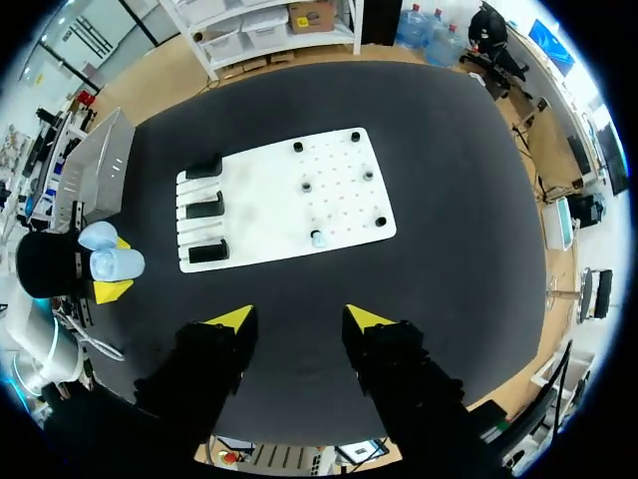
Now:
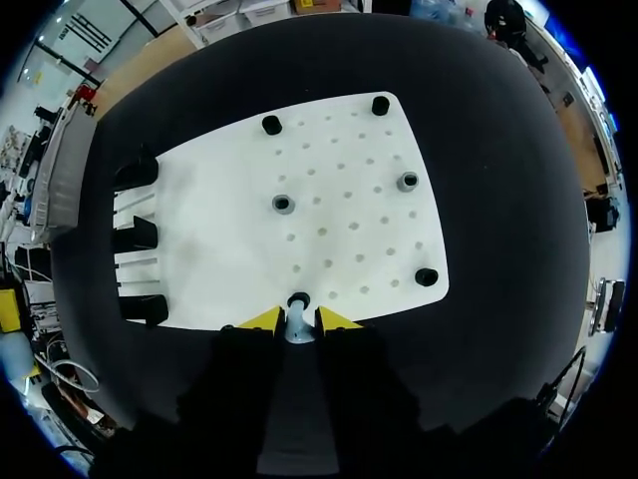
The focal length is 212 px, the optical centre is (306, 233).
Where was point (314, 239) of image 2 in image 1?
[322, 204]
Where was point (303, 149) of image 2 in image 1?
[315, 160]
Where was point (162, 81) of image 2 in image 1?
[206, 103]
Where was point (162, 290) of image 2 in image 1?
[227, 241]
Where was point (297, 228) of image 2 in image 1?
[313, 199]
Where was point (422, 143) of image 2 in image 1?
[378, 155]
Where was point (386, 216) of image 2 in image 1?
[358, 193]
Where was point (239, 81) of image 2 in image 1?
[272, 115]
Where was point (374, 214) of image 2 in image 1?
[352, 192]
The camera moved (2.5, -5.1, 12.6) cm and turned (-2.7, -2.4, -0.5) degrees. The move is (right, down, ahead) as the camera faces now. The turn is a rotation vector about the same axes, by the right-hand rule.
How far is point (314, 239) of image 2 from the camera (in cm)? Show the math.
Same point in image 1: (322, 204)
Lens distortion: small
Without the rotation = (322, 204) rotated by (2.7, 2.4, 0.5) degrees = (331, 194)
Disparity in y = 194 − 239 = -45 px
Pixels from centre = 194 − 233 = -39 px
Depth = (focal length × move down − pixels from centre × move ahead) ÷ disparity = (212 × (-5.1) − (-39) × 12.6) ÷ (-45) = (-1081.2 − (-491.4)) ÷ (-45) = -589.8 ÷ (-45) = 13.1 cm
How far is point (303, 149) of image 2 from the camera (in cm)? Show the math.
Same point in image 1: (315, 160)
Lens distortion: small
Without the rotation = (315, 160) rotated by (2.7, 2.4, 0.5) degrees = (325, 149)
Disparity in x = 325 − 303 = 22 px
Pixels from centre = 325 − 306 = 19 px
Depth = (focal length × move right − pixels from centre × move ahead) ÷ disparity = (212 × 2.5 − 19 × 12.6) ÷ 22 = (530 − 239.4) ÷ 22 = 290.6 ÷ 22 = 13.2 cm
